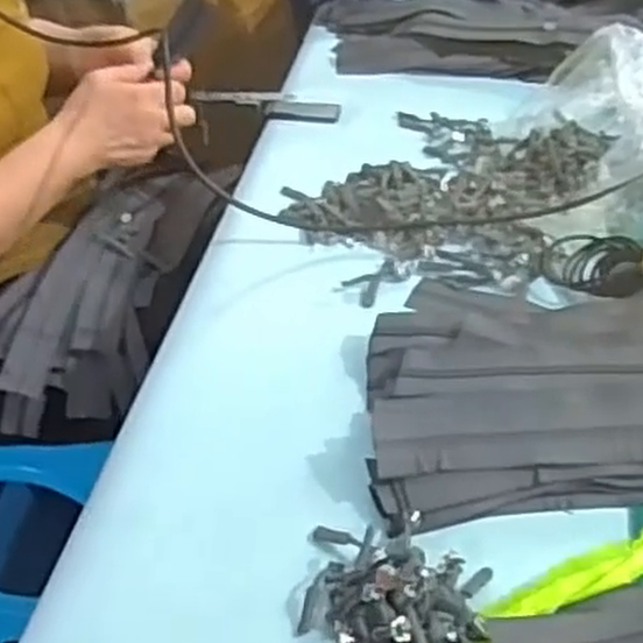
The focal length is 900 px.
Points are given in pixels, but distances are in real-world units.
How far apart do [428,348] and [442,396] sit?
0.050m

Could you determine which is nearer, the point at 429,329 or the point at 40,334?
the point at 429,329

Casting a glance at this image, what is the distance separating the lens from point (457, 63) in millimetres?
950

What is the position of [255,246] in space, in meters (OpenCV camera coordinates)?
(-0.052, -0.061, 0.743)

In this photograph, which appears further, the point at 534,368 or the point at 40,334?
the point at 40,334

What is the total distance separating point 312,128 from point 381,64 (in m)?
0.144

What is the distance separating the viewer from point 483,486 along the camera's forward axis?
0.527 m

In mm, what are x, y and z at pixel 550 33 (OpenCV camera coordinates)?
(236, -296, 908)

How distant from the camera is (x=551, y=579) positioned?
47.6 cm

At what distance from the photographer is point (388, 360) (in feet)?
1.992

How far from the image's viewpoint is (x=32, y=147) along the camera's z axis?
2.681 ft

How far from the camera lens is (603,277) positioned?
2.167 ft

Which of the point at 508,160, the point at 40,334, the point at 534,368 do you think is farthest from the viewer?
the point at 40,334

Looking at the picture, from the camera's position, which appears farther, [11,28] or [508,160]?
[11,28]

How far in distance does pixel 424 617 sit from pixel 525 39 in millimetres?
670

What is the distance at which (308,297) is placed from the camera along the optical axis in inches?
27.13

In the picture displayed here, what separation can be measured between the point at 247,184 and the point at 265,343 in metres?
0.208

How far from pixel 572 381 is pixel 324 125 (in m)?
0.442

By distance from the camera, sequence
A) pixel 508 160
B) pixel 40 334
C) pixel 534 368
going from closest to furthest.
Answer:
pixel 534 368 < pixel 508 160 < pixel 40 334

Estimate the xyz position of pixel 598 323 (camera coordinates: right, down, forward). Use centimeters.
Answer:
(18.1, 0.1, 57.0)

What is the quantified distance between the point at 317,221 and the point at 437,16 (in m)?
0.376

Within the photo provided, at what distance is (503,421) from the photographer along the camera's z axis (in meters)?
0.536

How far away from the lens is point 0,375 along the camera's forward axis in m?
0.853
